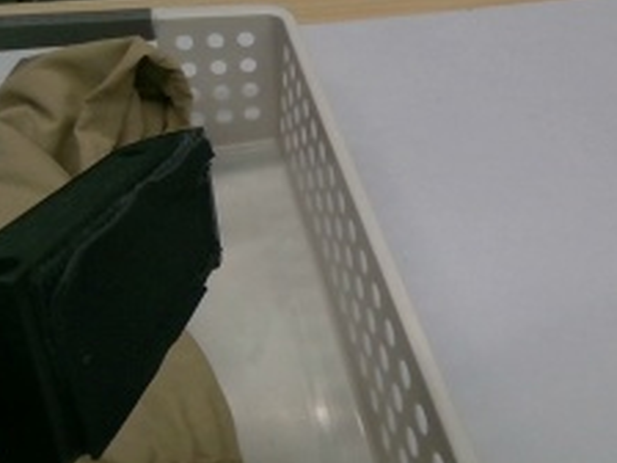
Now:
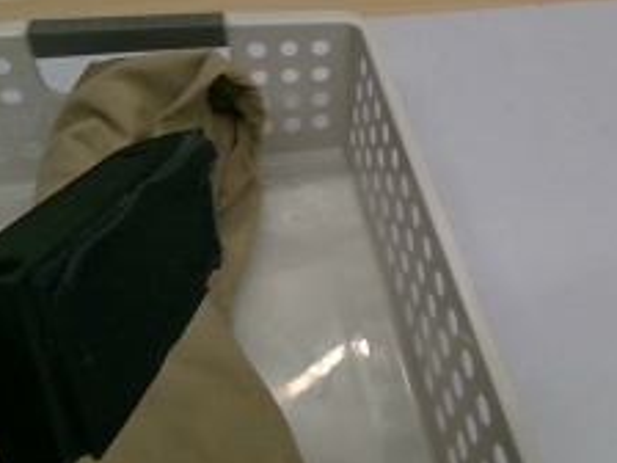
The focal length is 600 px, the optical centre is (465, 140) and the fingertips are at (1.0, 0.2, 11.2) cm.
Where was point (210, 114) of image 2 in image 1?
[138, 100]
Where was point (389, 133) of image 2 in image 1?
[315, 121]
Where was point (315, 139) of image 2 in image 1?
[247, 130]
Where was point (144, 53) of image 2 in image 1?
[74, 46]
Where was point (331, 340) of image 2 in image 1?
[272, 339]
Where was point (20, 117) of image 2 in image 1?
out of view
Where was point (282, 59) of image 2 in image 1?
[209, 51]
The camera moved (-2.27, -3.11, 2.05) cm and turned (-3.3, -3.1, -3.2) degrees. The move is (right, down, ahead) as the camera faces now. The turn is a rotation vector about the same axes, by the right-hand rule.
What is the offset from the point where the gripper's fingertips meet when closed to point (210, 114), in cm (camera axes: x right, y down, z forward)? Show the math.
In image 1: (138, 100)
Lens distortion: small
Without the rotation = (138, 100) rotated by (3.3, 3.1, 3.2) degrees = (181, 50)
Disparity in y = 50 − 114 = -64 px
Pixels from centre = 50 − 140 = -90 px
Depth = (focal length × move down − pixels from centre × move ahead) ÷ disparity = (600 × (-3.11) − (-90) × 2.05) ÷ (-64) = (-1866 − (-184.5)) ÷ (-64) = -1681.5 ÷ (-64) = 26.3 cm
Right of the camera = (x − centre x) × depth ÷ focal length = (210 − 465) × 26.3 ÷ 600 = -11.2 cm
Down from the camera = (y − centre y) × depth ÷ focal length = (114 − 140) × 26.3 ÷ 600 = -1.1 cm
From the fingertips = (right, down, depth) − fingertips = (-11.2, -1.1, 26.3) − (1.0, 0.2, 11.2) = (-12.2, -1.3, 15.1) cm
Between the fingers? no
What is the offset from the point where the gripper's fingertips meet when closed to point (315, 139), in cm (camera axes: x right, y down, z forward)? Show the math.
In image 1: (247, 130)
Lens distortion: small
Without the rotation = (247, 130) rotated by (3.3, 3.1, 3.2) degrees = (284, 85)
Disparity in y = 85 − 139 = -54 px
Pixels from centre = 85 − 140 = -55 px
Depth = (focal length × move down − pixels from centre × move ahead) ÷ disparity = (600 × (-3.11) − (-55) × 2.05) ÷ (-54) = (-1866 − (-112.75)) ÷ (-54) = -1753.25 ÷ (-54) = 32.5 cm
Right of the camera = (x − centre x) × depth ÷ focal length = (315 − 465) × 32.5 ÷ 600 = -8.1 cm
Down from the camera = (y − centre y) × depth ÷ focal length = (139 − 140) × 32.5 ÷ 600 = -0.1 cm
From the fingertips = (right, down, depth) − fingertips = (-8.1, -0.1, 32.5) − (1.0, 0.2, 11.2) = (-9.1, -0.3, 21.3) cm
Between the fingers? no
